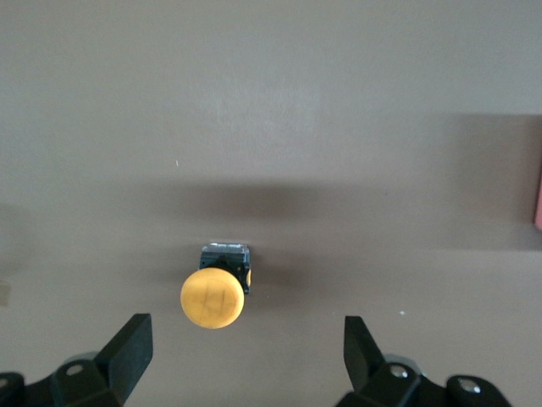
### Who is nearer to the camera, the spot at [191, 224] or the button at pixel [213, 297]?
the button at pixel [213, 297]

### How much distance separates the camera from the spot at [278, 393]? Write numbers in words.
twenty-nine centimetres

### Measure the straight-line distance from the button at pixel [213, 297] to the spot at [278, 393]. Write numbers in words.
sixteen centimetres

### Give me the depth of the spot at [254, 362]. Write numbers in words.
twenty-nine centimetres

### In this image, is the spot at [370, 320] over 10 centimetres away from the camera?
yes

